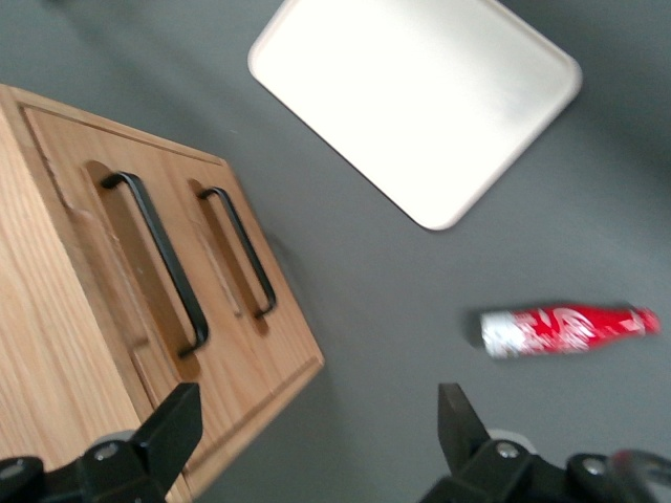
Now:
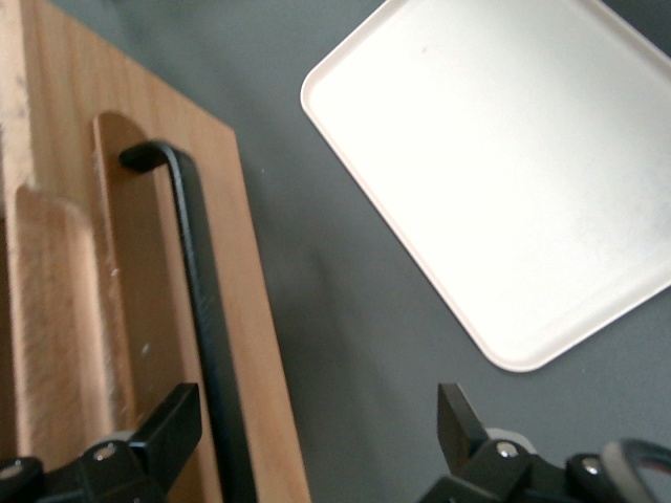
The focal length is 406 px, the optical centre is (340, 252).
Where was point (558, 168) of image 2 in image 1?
[443, 86]
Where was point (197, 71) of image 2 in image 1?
[157, 60]
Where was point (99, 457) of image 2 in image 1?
on the gripper
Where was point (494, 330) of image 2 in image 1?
[422, 207]
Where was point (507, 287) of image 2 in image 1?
[425, 176]
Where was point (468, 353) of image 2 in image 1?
[408, 227]
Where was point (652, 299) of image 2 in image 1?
[514, 162]
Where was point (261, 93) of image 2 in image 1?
[216, 69]
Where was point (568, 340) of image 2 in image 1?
[469, 201]
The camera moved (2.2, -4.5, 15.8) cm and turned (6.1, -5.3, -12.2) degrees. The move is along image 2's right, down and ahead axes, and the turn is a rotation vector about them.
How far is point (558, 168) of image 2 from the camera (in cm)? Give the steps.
Same point in image 1: (443, 86)
Lens distortion: small
With the camera's turn undone = (443, 86) rotated by (-6.1, 5.3, 12.2) degrees = (508, 159)
Shift in x = 508 - 558 = -50 px
Pixels from centre = 508 - 340 = 168 px
Depth = (focal length * move right - pixels from centre * move ahead) / shift = (406 * 2.2 - 168 * 15.8) / (-50) = (893.2 - 2654.4) / (-50) = -1761.2 / (-50) = 35.2 cm
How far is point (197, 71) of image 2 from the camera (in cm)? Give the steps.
Same point in image 1: (157, 60)
Lens distortion: small
With the camera's turn undone = (157, 60) rotated by (-6.1, 5.3, 12.2) degrees = (244, 88)
Shift in x = 244 - 197 = 47 px
Pixels from centre = 244 - 340 = -96 px
Depth = (focal length * move right - pixels from centre * move ahead) / shift = (406 * 2.2 - (-96) * 15.8) / 47 = (893.2 - (-1516.8)) / 47 = 2410 / 47 = 51.3 cm
